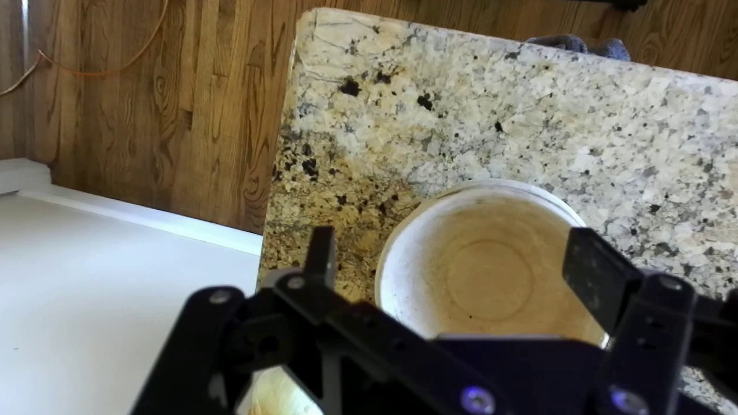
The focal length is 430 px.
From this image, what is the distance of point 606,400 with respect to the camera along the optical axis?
7.0 centimetres

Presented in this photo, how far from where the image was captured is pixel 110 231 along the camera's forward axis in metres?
1.392

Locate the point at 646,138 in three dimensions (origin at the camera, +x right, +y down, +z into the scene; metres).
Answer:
(0.268, -0.067, 0.410)

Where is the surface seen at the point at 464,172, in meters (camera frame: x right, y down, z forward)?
(0.101, -0.037, 0.447)

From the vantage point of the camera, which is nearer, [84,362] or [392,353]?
[392,353]

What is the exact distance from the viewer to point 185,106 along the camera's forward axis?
61.19 inches

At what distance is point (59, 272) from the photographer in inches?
43.42

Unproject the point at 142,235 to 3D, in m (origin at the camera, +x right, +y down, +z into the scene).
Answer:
(-0.739, 0.092, 1.400)

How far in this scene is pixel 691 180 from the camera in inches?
16.11

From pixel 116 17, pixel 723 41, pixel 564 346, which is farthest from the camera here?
pixel 116 17

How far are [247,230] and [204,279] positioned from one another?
1.405ft

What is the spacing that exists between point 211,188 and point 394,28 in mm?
1328

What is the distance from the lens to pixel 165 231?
1461 mm

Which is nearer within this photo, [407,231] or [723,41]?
[407,231]

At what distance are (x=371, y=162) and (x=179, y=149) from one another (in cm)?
134.7

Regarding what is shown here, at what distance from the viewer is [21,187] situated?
1.628 meters

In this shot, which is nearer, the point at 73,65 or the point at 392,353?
the point at 392,353

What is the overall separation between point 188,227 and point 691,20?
1690 millimetres

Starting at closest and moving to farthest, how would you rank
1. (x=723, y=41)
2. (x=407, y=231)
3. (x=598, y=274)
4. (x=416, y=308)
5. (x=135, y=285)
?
1. (x=598, y=274)
2. (x=407, y=231)
3. (x=416, y=308)
4. (x=135, y=285)
5. (x=723, y=41)

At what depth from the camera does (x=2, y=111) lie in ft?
5.604

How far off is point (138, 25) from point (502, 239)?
1596 millimetres

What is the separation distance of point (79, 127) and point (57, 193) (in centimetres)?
26.7

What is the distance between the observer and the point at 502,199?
1.232 ft
